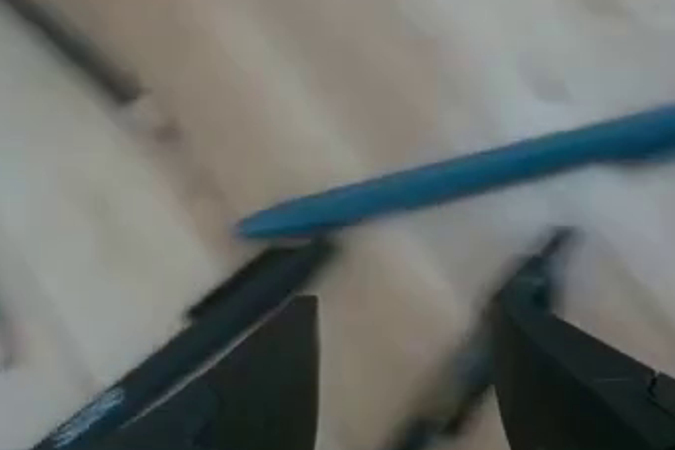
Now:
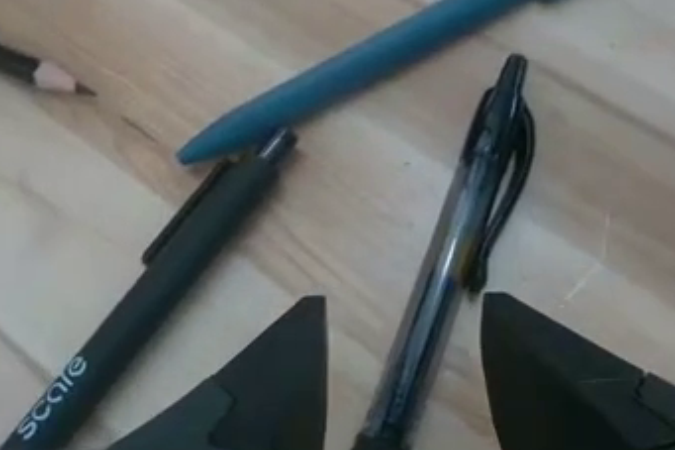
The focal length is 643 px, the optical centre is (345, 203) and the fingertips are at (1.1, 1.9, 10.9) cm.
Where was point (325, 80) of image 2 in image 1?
[380, 194]
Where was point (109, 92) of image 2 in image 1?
[194, 139]
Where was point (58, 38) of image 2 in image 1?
[164, 69]
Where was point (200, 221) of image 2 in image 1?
[241, 296]
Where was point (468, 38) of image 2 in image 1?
[527, 182]
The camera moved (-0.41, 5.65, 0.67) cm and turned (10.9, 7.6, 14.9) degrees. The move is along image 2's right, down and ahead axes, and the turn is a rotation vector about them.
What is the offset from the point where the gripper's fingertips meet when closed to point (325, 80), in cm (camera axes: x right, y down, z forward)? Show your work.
Same point in image 1: (380, 194)
Lens distortion: small
Without the rotation = (380, 194) rotated by (-10.9, -7.6, -14.9) degrees = (308, 319)
Shift in y = 319 - 80 = 239 px
Pixels from centre = 319 - 203 = 116 px
Depth = (focal length * move down - pixels from centre * move ahead) / shift = (643 * 5.65 - 116 * 0.67) / 239 = (3632.95 - 77.72) / 239 = 3555.23 / 239 = 14.9 cm
Right of the camera = (x - centre x) * depth / focal length = (325 - 345) * 14.9 / 643 = -0.5 cm
Down from the camera = (y - centre y) * depth / focal length = (80 - 203) * 14.9 / 643 = -2.9 cm
From the fingertips = (right, down, depth) - fingertips = (-0.5, -2.9, 14.9) - (1.1, 1.9, 10.9) = (-1.6, -4.8, 4.0) cm
Between the fingers? no
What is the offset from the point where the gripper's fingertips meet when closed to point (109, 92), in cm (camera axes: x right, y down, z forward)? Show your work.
Same point in image 1: (194, 139)
Lens distortion: small
Without the rotation = (194, 139) rotated by (-10.9, -7.6, -14.9) degrees = (104, 315)
Shift in y = 315 - 92 = 223 px
Pixels from centre = 315 - 203 = 112 px
Depth = (focal length * move down - pixels from centre * move ahead) / shift = (643 * 5.65 - 112 * 0.67) / 223 = (3632.95 - 75.04) / 223 = 3557.91 / 223 = 16.0 cm
Right of the camera = (x - centre x) * depth / focal length = (109 - 345) * 16.0 / 643 = -5.9 cm
Down from the camera = (y - centre y) * depth / focal length = (92 - 203) * 16.0 / 643 = -2.8 cm
From the fingertips = (right, down, depth) - fingertips = (-5.9, -2.8, 16.0) - (1.1, 1.9, 10.9) = (-7.0, -4.7, 5.1) cm
Between the fingers? no
